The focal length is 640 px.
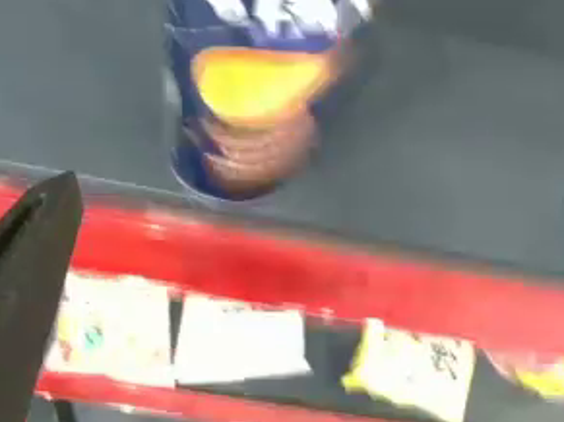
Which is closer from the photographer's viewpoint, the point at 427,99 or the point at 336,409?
the point at 427,99

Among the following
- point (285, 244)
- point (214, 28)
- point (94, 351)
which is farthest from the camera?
point (94, 351)

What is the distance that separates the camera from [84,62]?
0.308 m

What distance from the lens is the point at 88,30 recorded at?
31.8cm

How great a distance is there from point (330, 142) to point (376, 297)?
0.079 metres

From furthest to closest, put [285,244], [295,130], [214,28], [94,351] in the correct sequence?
1. [94,351]
2. [285,244]
3. [295,130]
4. [214,28]

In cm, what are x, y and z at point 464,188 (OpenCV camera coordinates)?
(8.9, -1.1, 31.4)

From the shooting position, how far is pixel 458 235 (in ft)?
0.992

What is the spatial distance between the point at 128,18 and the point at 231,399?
43.9 centimetres

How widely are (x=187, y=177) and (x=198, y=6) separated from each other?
9.9cm

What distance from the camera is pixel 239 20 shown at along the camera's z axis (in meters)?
0.195

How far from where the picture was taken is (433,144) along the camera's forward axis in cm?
32.3

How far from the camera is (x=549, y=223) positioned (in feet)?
1.031

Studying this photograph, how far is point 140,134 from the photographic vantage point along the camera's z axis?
0.294 meters

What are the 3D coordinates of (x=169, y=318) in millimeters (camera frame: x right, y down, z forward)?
(-117, 112, 655)

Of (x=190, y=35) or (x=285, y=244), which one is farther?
(x=285, y=244)

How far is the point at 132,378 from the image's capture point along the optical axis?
642 millimetres

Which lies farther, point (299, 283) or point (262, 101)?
point (299, 283)

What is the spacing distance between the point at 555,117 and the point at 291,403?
0.422 m

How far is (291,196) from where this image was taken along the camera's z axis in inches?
11.58

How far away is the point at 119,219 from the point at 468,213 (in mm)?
165

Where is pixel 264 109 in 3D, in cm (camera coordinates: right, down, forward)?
(-0.7, -3.6, 22.9)

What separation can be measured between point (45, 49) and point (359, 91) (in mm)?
157
